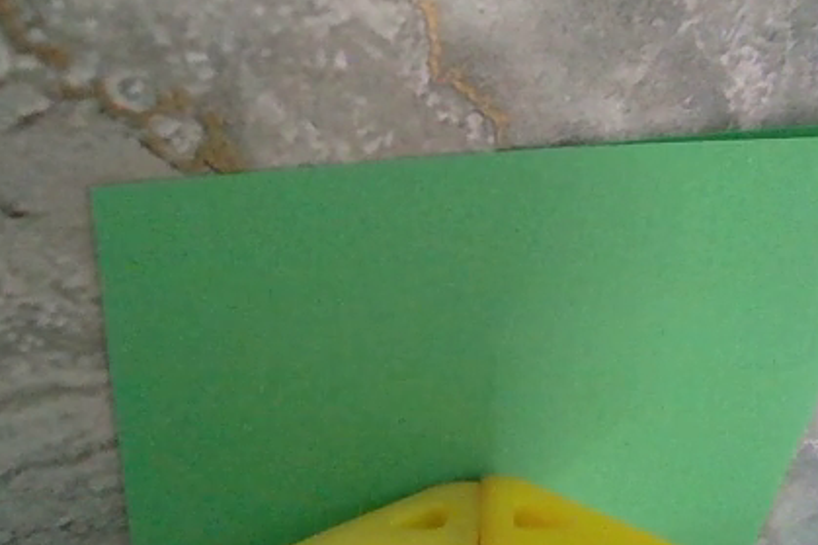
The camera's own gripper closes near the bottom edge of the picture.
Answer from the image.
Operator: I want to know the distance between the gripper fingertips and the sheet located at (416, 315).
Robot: 0.034 meters
